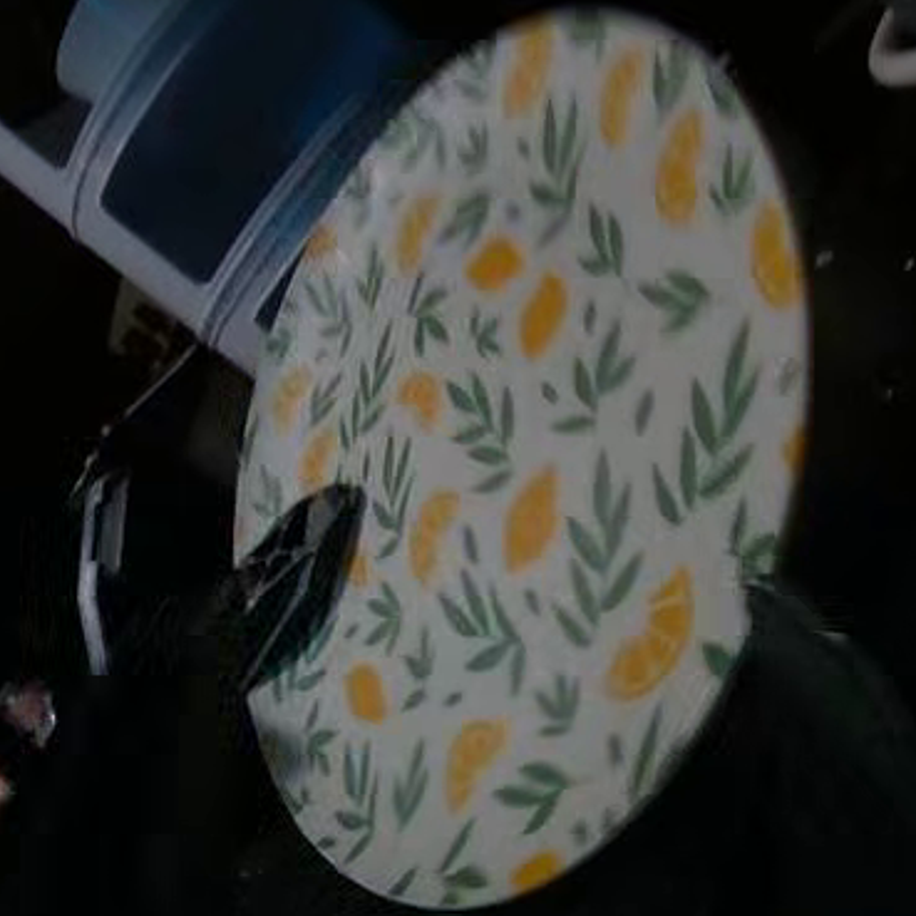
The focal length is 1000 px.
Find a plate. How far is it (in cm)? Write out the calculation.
Pixel: (542, 338)
Edges: (408, 902), (629, 19)
Size in the image = √((629 - 408)² + (902 - 19)²) = 910 px
Real size ≈ 18.3 cm
Distance from the camera = focal length · real size / size in the image = 1000 · 18.3 / 910 = 20.1 cm
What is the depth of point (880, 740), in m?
0.081
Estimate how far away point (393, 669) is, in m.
0.231
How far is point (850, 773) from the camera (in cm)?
8.3
